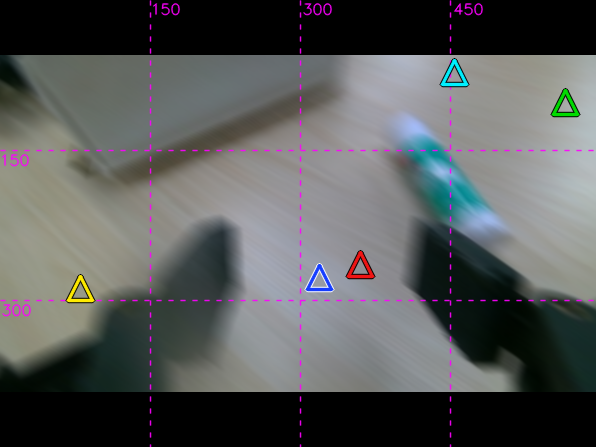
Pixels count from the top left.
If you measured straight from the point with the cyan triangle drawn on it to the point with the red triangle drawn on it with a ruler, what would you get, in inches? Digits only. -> 8.8
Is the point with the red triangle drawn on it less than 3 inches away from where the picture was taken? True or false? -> false
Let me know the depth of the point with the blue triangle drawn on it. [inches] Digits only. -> 6.8
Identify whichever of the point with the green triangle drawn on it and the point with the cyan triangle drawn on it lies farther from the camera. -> point with the cyan triangle drawn on it
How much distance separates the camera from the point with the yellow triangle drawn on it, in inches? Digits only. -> 7.1
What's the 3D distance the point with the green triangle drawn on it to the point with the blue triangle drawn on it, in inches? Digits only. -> 9.8
